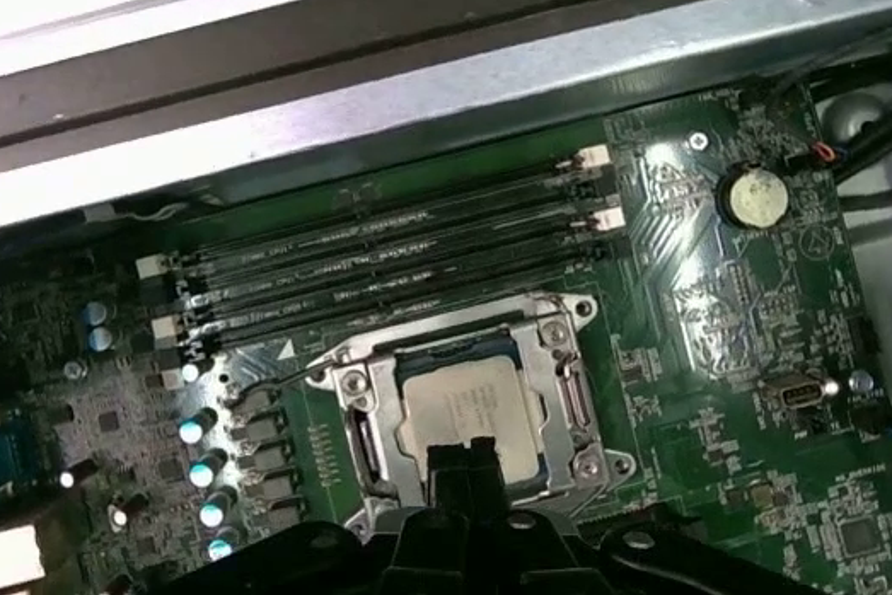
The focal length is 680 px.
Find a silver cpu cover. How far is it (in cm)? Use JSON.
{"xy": [493, 369], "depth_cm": 22.5}
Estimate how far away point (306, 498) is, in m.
0.23
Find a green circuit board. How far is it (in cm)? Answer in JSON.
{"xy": [718, 309], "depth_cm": 23.3}
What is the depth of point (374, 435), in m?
0.23
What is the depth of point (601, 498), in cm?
23.1
